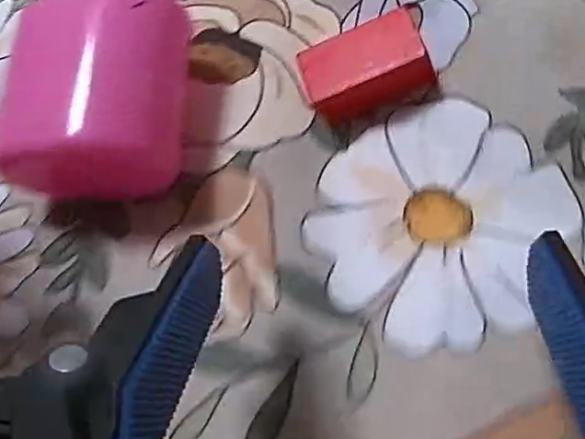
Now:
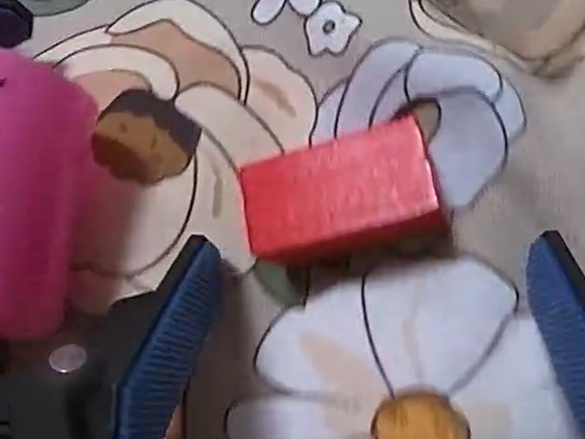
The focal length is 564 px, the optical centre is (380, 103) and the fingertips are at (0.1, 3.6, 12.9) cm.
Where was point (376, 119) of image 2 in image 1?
[382, 13]
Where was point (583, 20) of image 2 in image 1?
out of view
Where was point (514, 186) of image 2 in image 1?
[478, 52]
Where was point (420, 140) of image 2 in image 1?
[412, 24]
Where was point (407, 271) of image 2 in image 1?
[414, 113]
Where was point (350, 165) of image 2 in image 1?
[369, 39]
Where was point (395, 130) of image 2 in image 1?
[394, 15]
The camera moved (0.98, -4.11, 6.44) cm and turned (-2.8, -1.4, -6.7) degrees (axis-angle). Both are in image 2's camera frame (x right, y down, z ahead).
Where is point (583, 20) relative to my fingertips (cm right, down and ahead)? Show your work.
In image 1: out of view, so can't triangulate
Depth: about 14.7 cm
Right of the camera: about 5.6 cm
Down from the camera: about -2.3 cm
From the fingertips = (right, down, depth) - fingertips = (5.6, -2.3, 14.7) - (0.1, 3.6, 12.9) = (5.5, -5.9, 1.8) cm
Would closing now pinch that exact spot? no
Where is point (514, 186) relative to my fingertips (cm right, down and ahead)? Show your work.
In image 1: (478, 52)
Lens distortion: small
Without the rotation = (478, 52) rotated by (2.8, 1.4, 6.7) degrees = (500, 37)
Shift in y = 37 - 186 = -149 px
Pixels from centre = 37 - 103 = -66 px
Depth = (focal length * move down - pixels from centre * move ahead) / shift = (564 * (-4.11) - (-66) * 6.44) / (-149) = (-2318.04 - (-425.04)) / (-149) = -1893 / (-149) = 12.7 cm
Right of the camera = (x - centre x) * depth / focal length = (514 - 380) * 12.7 / 564 = 3.0 cm
Down from the camera = (y - centre y) * depth / focal length = (186 - 103) * 12.7 / 564 = 1.9 cm
From the fingertips = (right, down, depth) - fingertips = (3.0, 1.9, 12.7) - (0.1, 3.6, 12.9) = (2.9, -1.7, -0.2) cm
Would closing now pinch that exact spot? maybe
